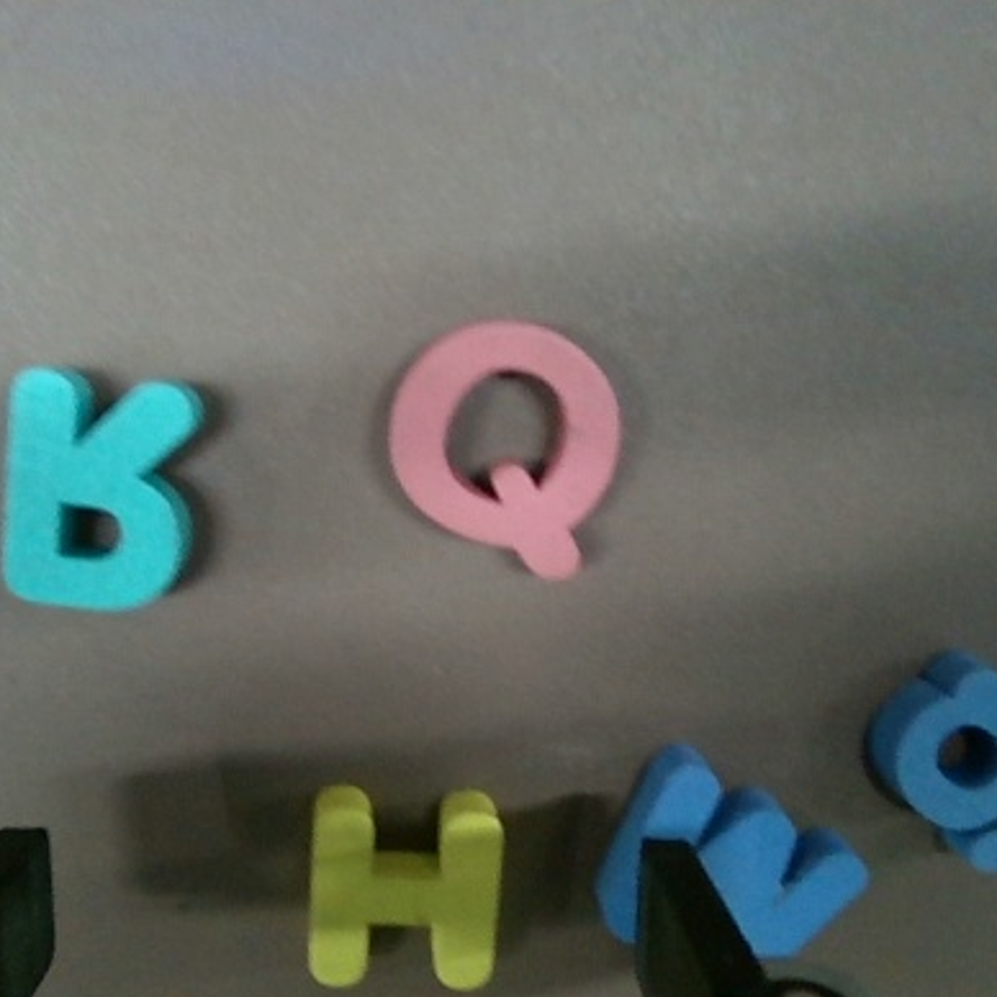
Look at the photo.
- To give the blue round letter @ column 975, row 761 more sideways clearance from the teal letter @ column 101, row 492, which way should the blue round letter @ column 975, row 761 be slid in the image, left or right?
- Right
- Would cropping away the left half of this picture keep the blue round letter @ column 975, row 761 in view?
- Yes
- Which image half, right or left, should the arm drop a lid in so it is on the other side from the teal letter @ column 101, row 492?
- Right
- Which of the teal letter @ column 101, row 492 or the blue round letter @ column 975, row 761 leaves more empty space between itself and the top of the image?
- The blue round letter
